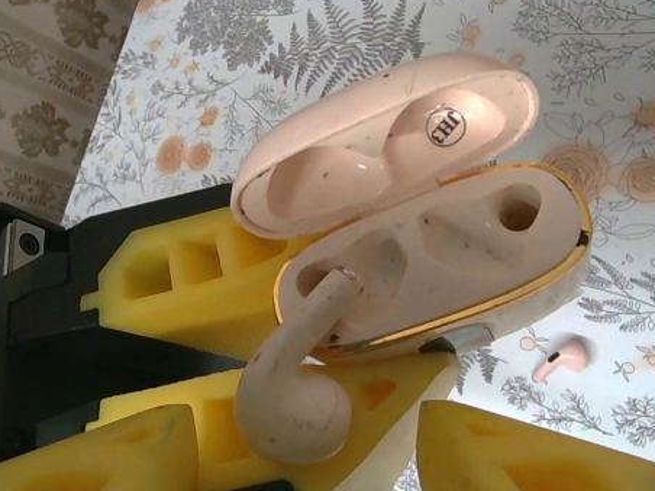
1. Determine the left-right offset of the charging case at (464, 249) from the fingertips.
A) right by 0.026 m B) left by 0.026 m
A) right by 0.026 m
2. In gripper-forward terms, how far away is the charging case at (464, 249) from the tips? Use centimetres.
1.1 cm
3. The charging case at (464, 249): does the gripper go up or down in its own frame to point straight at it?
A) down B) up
B) up
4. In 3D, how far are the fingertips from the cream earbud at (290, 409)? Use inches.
0.4 in
